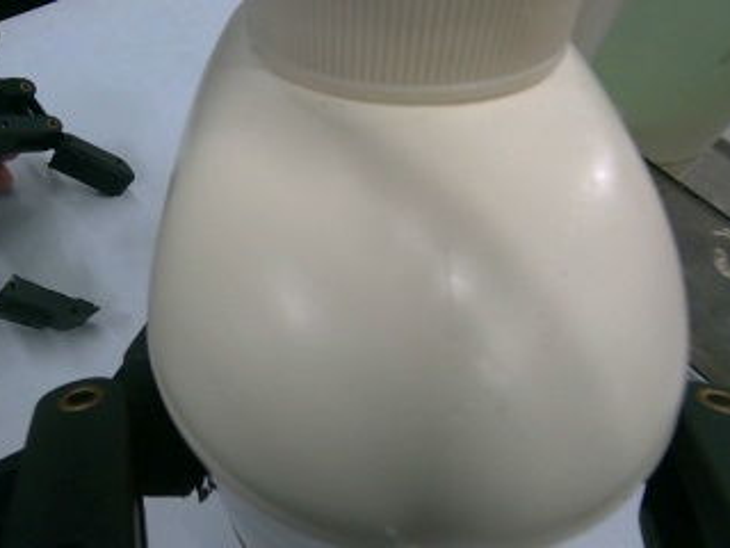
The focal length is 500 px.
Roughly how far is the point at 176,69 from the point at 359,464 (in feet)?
1.127

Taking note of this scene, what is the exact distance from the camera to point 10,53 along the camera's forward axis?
32.8 cm

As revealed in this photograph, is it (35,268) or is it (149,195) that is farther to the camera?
(149,195)

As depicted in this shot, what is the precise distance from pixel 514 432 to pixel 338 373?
21mm

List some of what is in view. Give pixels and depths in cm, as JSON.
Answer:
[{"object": "bottle", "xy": [414, 288], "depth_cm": 5.8}]

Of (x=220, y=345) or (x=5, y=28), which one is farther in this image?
(x=5, y=28)

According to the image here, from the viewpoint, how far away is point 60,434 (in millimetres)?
63

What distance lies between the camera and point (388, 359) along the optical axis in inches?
2.22

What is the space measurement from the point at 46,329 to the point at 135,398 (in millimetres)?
198

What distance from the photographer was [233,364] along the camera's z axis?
2.32 inches

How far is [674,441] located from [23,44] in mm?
432

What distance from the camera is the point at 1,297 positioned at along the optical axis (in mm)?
197

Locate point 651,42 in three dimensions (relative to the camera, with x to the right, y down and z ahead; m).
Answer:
(0.102, -0.083, 0.186)

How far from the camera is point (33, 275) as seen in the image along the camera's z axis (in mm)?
246

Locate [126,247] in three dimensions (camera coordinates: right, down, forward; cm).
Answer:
(-13.0, -1.4, 25.8)

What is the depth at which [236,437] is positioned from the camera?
60 millimetres

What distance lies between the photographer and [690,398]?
78 mm

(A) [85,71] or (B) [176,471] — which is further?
(A) [85,71]
